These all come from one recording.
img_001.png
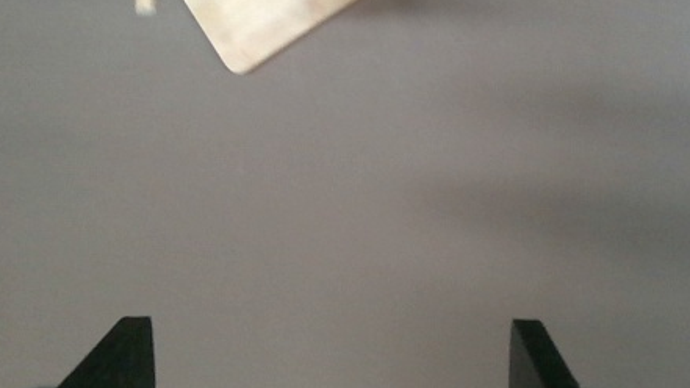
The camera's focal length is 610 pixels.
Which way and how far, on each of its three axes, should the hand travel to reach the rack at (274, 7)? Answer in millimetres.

left by 74 / up by 131 / forward by 381

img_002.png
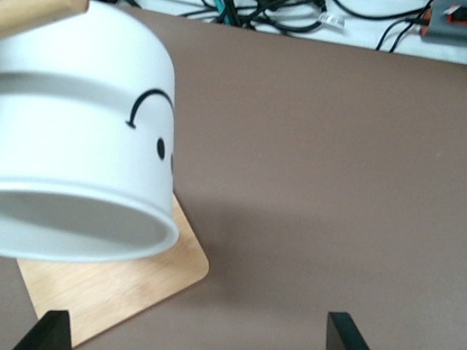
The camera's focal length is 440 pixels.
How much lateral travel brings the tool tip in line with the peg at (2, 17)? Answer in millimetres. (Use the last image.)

left by 50

